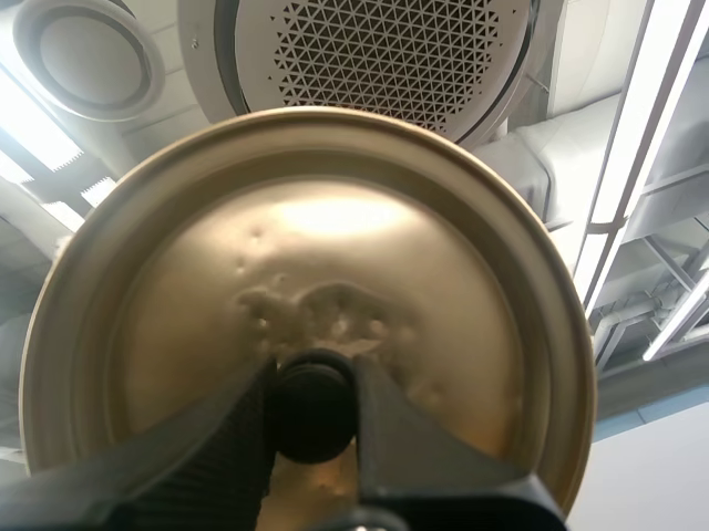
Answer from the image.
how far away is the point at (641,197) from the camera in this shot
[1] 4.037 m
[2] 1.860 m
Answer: [2]
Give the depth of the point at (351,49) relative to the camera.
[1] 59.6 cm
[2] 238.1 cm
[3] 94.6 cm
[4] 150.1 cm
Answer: [3]
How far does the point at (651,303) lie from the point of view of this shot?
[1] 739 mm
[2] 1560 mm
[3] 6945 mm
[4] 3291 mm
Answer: [4]
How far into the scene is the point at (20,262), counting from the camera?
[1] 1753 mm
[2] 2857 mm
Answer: [1]
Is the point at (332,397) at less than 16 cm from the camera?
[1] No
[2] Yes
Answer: [2]
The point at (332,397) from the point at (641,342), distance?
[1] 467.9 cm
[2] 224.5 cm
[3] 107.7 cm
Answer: [1]
